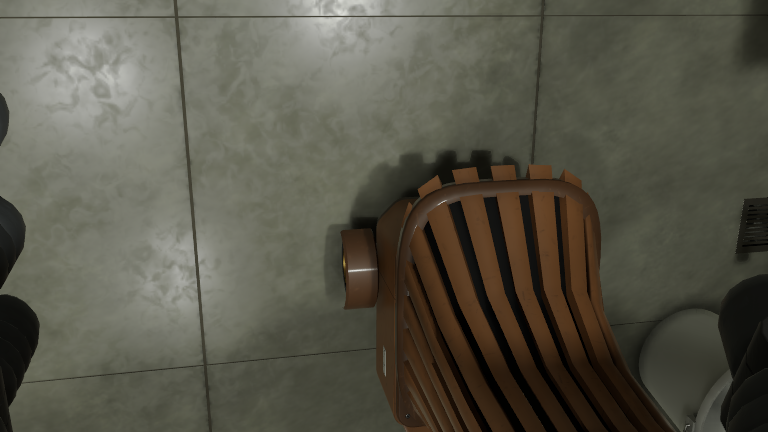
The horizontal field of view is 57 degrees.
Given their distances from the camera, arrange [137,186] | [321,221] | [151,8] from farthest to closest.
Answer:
[321,221]
[137,186]
[151,8]

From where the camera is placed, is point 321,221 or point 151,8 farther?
point 321,221

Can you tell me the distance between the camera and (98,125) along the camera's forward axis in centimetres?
119.0

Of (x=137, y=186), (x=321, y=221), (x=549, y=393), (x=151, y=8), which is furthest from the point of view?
(x=321, y=221)

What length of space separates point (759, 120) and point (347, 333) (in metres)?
0.95

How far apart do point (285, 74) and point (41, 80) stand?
395mm

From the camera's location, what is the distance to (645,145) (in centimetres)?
141.6

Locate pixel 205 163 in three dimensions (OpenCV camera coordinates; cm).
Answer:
(-31.5, -9.3, 124.6)

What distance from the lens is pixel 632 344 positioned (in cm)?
155.7

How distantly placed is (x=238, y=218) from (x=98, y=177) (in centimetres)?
24.8

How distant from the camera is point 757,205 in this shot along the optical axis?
1.58 meters

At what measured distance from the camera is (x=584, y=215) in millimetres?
1125

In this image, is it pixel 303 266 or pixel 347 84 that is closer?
pixel 347 84

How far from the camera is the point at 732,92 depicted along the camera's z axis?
4.662 ft

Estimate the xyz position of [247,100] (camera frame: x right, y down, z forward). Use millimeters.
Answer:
(-237, -201, 1228)

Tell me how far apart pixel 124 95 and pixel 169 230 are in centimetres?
24.8

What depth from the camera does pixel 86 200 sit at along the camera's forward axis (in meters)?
1.22

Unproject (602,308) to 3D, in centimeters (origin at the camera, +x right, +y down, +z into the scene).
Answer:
(33.4, 14.1, 107.9)

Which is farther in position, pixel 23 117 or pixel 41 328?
pixel 41 328

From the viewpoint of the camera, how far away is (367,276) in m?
1.22

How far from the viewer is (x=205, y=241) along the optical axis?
1288 millimetres

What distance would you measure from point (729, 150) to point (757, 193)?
0.13m

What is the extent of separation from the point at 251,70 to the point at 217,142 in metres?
0.14
